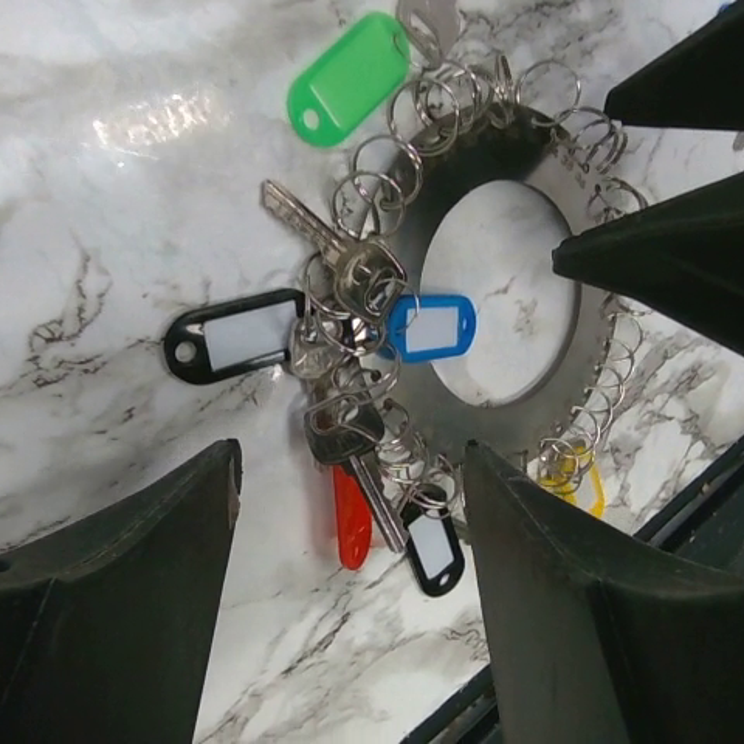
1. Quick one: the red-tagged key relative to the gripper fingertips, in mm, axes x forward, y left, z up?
(53, 2, -22)
